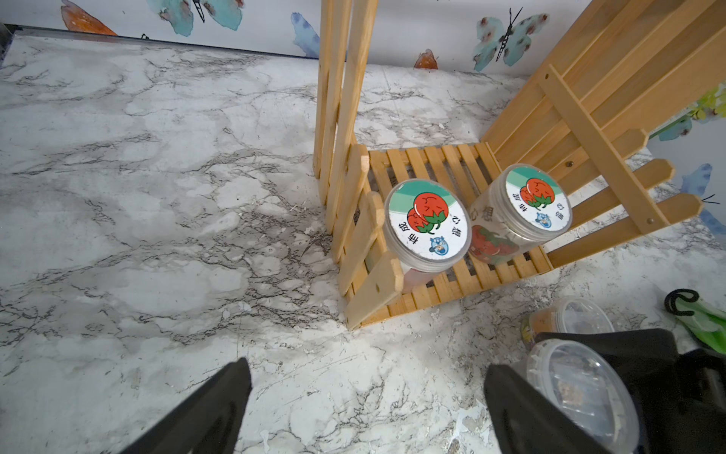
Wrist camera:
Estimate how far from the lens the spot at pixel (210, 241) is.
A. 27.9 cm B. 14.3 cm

A.

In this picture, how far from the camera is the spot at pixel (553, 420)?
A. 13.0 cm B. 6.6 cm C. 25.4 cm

B.

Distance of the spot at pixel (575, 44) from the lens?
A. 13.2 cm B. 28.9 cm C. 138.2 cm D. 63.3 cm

B.

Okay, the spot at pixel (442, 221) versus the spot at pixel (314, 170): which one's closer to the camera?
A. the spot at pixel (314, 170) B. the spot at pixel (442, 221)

B.

